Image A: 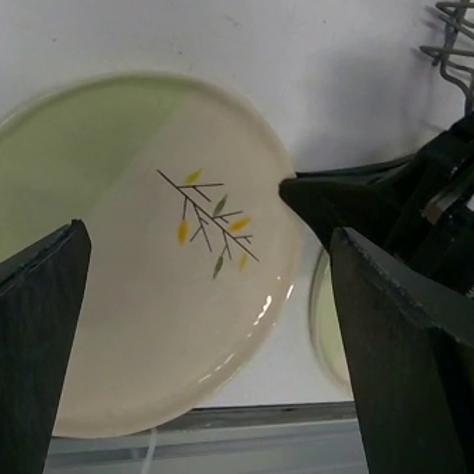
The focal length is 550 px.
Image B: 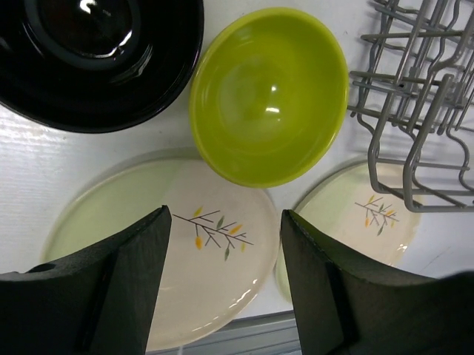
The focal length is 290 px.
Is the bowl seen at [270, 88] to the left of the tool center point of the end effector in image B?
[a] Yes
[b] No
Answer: [b] No
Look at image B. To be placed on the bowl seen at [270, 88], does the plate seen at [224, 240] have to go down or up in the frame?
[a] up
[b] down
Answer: [a] up
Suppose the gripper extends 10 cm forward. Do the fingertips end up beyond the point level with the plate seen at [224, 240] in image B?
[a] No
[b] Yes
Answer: [b] Yes
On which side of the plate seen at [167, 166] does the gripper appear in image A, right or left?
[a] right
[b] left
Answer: [a] right
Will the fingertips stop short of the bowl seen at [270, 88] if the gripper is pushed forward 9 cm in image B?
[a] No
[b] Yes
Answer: [b] Yes
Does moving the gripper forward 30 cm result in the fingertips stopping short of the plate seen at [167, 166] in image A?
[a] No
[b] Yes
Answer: [a] No
